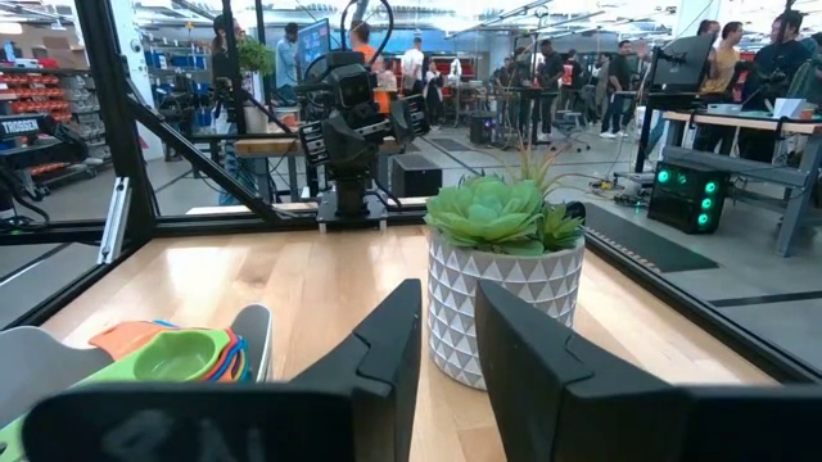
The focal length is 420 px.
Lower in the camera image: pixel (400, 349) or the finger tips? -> pixel (400, 349)
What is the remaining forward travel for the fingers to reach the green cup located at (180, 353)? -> 13.2 cm
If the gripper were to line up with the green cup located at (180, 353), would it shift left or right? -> left
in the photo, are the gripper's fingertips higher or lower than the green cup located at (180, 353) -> higher
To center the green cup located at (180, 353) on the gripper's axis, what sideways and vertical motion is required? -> left: 16.4 cm, then down: 11.8 cm
